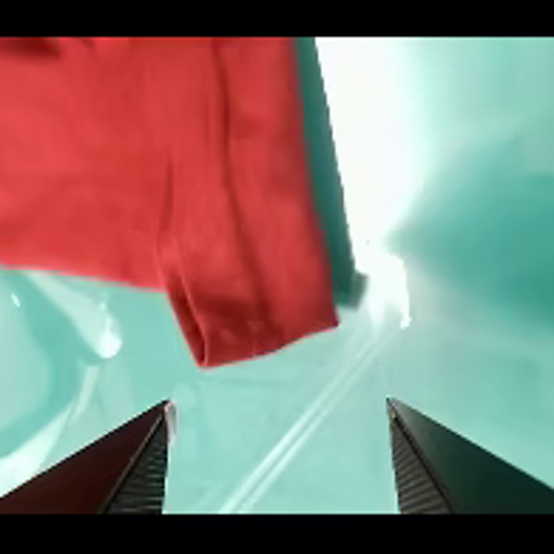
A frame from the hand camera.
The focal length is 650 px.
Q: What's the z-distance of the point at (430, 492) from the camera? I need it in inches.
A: 5.3
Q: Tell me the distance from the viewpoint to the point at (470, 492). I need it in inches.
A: 4.5
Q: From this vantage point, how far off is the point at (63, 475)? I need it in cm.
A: 12.0
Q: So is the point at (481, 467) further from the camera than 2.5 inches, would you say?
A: Yes
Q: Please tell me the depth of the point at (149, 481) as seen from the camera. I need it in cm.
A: 14.2
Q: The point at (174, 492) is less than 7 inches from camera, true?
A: No
